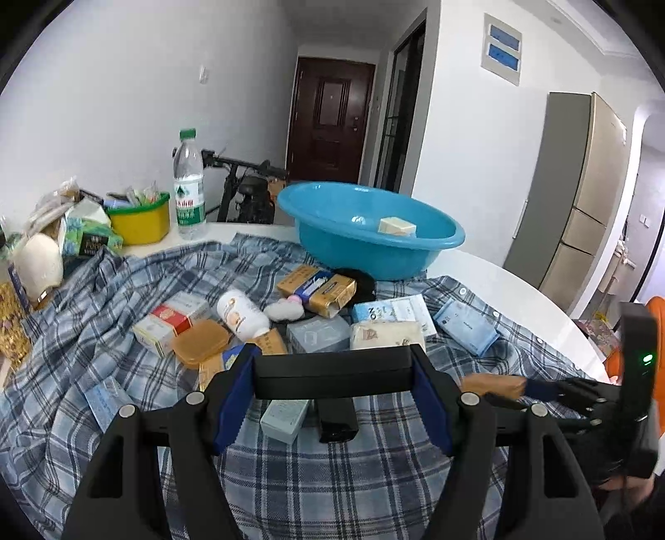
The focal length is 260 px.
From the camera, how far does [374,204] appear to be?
0.584 metres

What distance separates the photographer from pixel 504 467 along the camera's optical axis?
153mm

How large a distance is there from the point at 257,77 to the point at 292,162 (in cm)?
229.4

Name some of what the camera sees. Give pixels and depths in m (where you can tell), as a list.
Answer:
- gold packet (317, 290): 0.295 m
- red-and-white box (172, 322): 0.239 m
- water bottle (189, 187)
- light blue packet (465, 326): 0.301 m
- blue basin (374, 253): 0.344 m
- plaid cloth (104, 332)

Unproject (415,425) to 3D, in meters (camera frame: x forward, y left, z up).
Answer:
(0.203, -0.078, -0.136)

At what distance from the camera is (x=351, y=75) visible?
3.045 m

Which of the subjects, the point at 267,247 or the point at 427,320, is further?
the point at 267,247

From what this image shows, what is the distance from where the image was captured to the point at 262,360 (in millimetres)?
99

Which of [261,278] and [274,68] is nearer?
[261,278]

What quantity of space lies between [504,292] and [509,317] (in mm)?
92

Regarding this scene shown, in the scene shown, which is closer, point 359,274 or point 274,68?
point 359,274

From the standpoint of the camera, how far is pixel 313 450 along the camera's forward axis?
0.179 metres

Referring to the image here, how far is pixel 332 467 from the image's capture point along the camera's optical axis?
16.6 centimetres

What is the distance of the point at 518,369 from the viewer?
9.83 inches

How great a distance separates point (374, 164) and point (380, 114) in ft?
2.304

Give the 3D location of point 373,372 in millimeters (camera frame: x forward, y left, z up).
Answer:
(97, -17, -37)

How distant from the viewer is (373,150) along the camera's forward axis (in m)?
3.058

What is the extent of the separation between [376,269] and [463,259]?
0.990 feet
